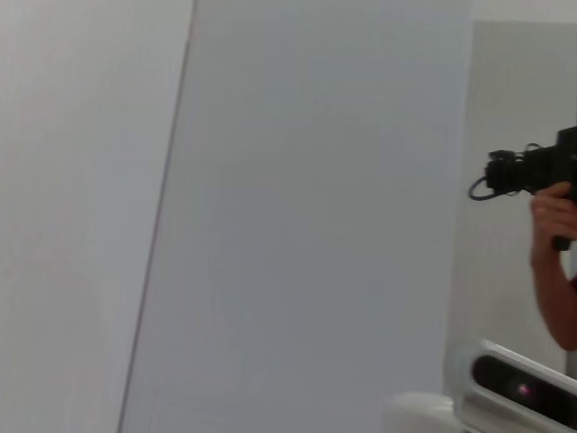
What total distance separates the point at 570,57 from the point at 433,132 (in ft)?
4.177

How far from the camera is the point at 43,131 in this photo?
0.612 m

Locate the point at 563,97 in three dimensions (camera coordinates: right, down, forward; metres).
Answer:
(0.776, -0.338, 1.909)

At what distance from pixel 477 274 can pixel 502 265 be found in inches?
2.77

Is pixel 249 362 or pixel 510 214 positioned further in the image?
pixel 510 214

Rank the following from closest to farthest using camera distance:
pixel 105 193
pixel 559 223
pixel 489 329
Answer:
pixel 105 193, pixel 559 223, pixel 489 329

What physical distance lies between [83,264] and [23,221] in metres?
0.120

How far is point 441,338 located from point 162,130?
431 mm

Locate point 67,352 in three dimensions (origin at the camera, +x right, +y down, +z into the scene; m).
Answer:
(-0.223, 0.137, 0.693)

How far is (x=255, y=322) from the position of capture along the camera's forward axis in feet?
2.745

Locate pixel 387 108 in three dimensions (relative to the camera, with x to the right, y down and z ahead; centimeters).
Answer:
(12.8, -14.0, 87.0)

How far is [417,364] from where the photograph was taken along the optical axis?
0.814 meters

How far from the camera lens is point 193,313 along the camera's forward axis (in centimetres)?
84.5

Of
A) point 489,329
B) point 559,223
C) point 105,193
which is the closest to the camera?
point 105,193

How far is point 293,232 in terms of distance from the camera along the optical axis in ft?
2.795

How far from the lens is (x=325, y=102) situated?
0.878 m

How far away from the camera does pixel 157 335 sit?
84.4 centimetres

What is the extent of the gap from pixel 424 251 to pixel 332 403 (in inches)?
8.50

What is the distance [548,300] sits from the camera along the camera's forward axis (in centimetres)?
106.3

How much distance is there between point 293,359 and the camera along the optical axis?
82.5cm

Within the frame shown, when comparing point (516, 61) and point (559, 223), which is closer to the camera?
point (559, 223)

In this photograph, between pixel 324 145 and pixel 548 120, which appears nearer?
pixel 324 145

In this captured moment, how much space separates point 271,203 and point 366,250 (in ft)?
0.442
